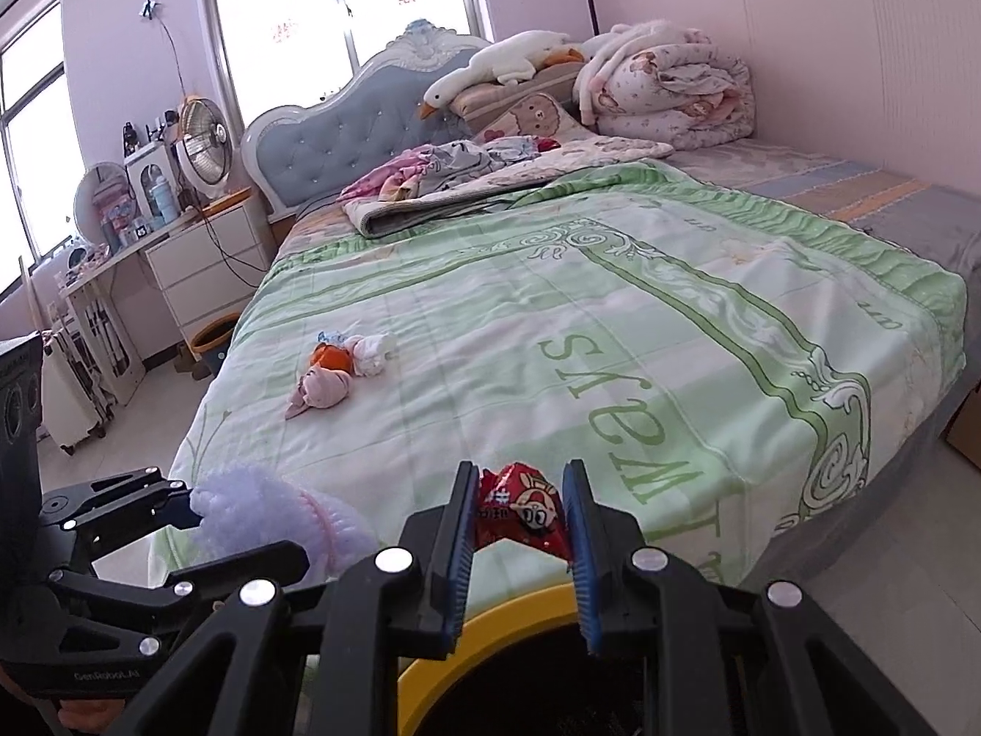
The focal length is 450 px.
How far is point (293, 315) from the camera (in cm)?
66.3
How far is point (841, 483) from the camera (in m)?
0.328
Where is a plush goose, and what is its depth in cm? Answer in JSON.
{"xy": [497, 63], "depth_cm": 170.3}
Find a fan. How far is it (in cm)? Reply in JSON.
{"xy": [205, 140], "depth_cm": 150.3}
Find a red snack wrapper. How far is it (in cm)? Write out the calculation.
Position in the image: (519, 508)
Edges: (522, 544), (531, 467)
Size in pixels = sqrt((531 - 522)^2 + (544 - 467)^2) = 78 px
Actual size ≈ 2.1 cm
Depth = focal length * actual size / size in pixels = 450 * 2.1 / 78 = 12.1 cm
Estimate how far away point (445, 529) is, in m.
0.090
